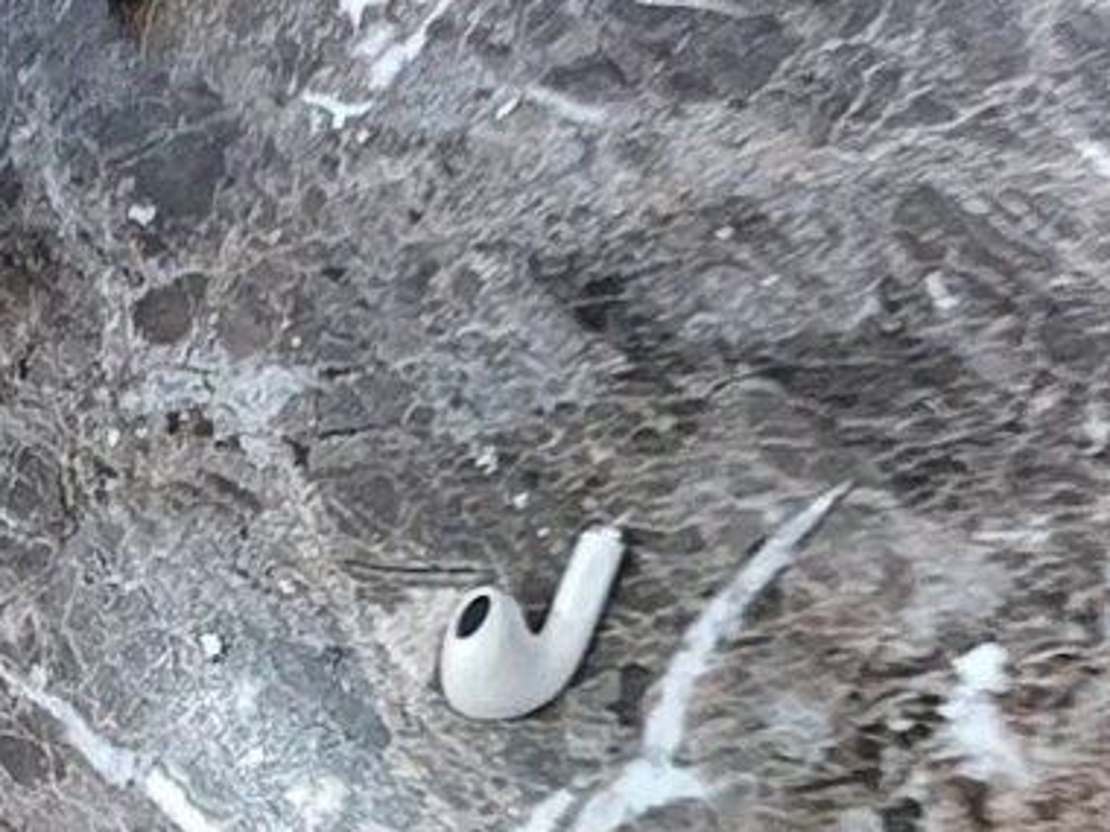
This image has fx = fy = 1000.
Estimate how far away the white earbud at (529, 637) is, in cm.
14.2
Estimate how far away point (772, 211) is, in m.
0.153
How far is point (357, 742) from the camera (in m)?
0.139
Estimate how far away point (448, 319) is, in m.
0.157
